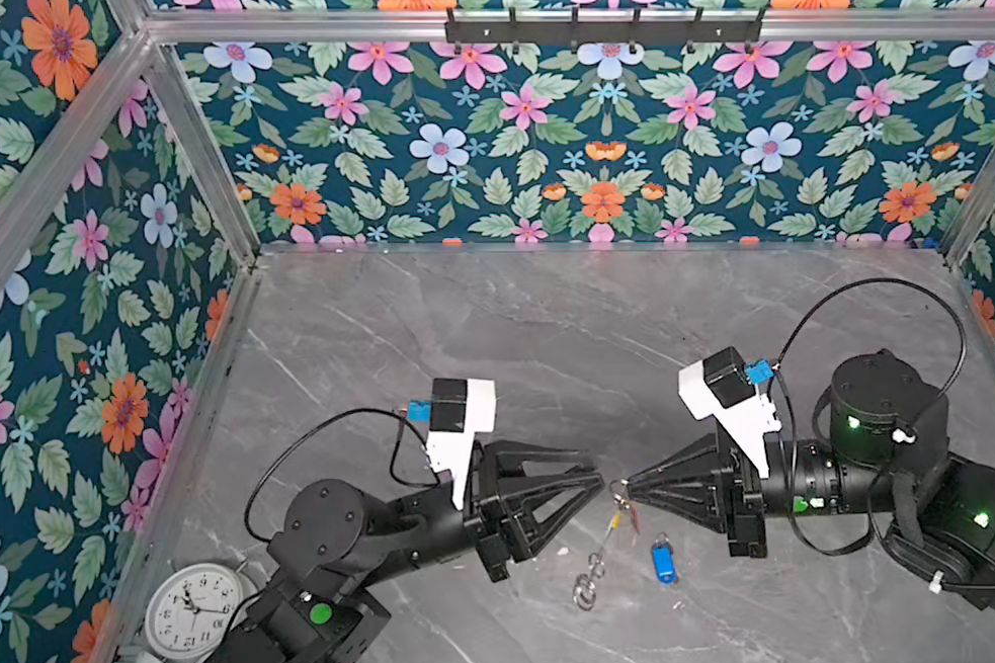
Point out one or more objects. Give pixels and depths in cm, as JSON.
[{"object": "white alarm clock", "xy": [190, 606], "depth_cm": 82.6}]
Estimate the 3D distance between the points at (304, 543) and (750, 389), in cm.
32.2
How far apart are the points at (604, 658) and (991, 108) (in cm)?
92.4
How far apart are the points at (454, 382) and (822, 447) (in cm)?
27.3
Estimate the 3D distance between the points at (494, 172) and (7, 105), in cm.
61.1
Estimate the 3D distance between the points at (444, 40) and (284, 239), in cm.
50.7
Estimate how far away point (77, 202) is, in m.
0.862
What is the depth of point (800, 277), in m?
1.205
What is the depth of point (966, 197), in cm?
119.2
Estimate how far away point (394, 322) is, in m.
1.138
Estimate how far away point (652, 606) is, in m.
0.871
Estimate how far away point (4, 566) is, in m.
0.754
